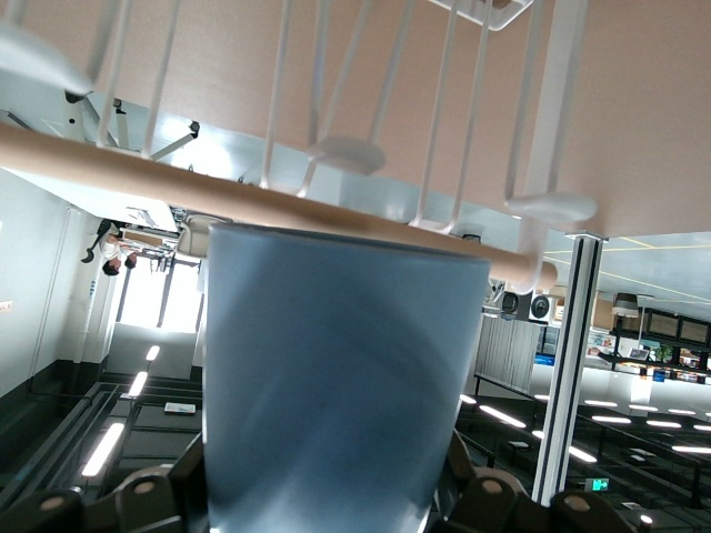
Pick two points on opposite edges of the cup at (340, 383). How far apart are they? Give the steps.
Physical size ~ 6.4 cm
Edges: (204, 377), (461, 390)
Size in the image = sqrt((461 - 204)**2 + (390 - 377)**2) = 257 px
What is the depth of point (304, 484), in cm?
10.1
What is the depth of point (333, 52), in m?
0.338
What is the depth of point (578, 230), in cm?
79.0
